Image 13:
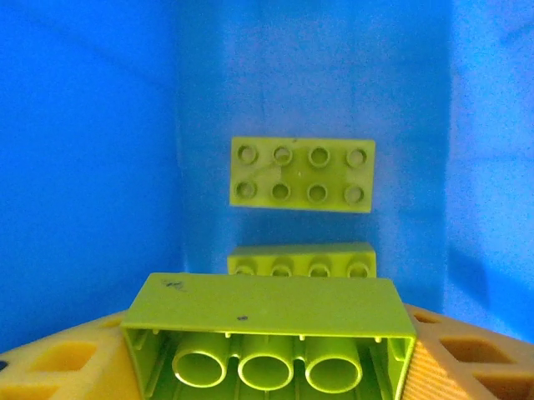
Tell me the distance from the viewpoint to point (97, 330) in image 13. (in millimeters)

approx. 75 mm

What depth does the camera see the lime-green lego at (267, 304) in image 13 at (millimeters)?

approx. 76 mm

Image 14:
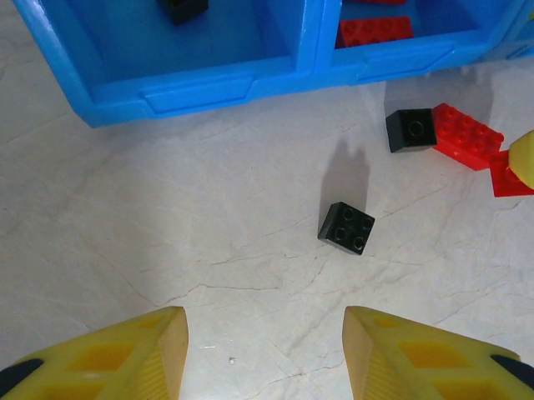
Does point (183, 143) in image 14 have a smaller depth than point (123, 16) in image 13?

no

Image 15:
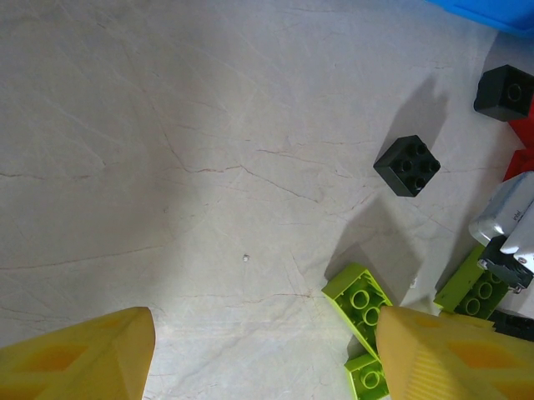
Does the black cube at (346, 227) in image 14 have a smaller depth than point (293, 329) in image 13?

no

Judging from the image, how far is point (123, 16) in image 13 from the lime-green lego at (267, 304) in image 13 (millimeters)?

approx. 108 mm

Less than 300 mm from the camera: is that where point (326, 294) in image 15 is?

yes

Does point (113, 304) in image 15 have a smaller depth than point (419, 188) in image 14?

yes

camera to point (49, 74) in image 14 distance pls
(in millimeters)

approx. 244 mm

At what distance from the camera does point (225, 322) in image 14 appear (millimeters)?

approx. 245 mm

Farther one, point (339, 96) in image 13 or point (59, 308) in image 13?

point (339, 96) in image 13

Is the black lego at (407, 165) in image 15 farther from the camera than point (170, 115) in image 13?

yes

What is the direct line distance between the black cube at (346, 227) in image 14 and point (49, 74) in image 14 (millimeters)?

approx. 252 mm

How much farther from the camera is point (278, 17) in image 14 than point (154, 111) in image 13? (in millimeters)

89 mm

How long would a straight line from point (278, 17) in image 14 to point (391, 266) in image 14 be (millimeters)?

approx. 210 mm

